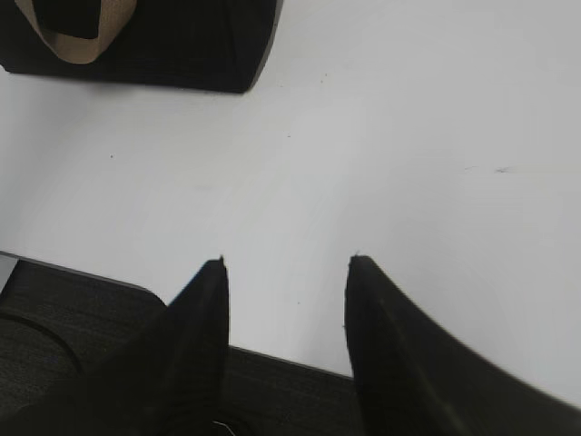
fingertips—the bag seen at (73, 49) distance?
12.8 inches
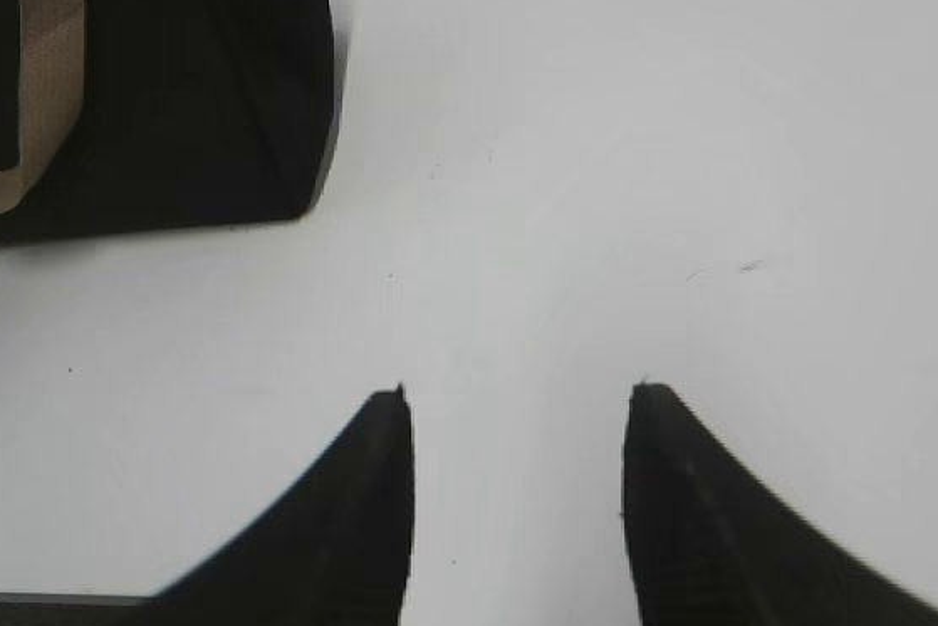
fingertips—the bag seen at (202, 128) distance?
11.3 inches
